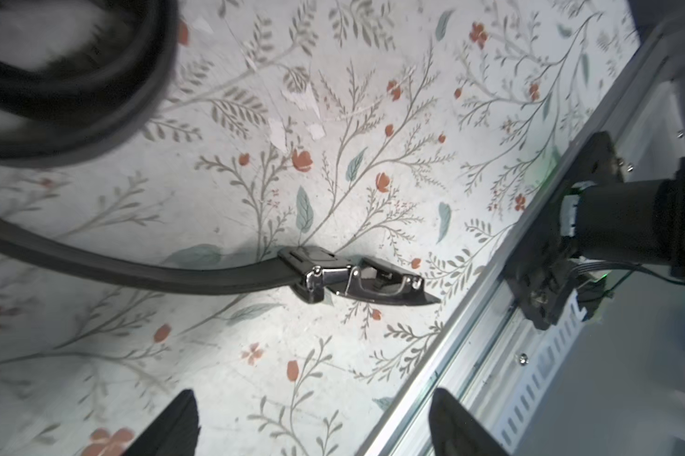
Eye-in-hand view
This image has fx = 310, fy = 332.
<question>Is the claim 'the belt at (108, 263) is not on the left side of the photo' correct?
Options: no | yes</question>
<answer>no</answer>
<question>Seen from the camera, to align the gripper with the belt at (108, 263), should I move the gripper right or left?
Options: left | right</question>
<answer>left</answer>
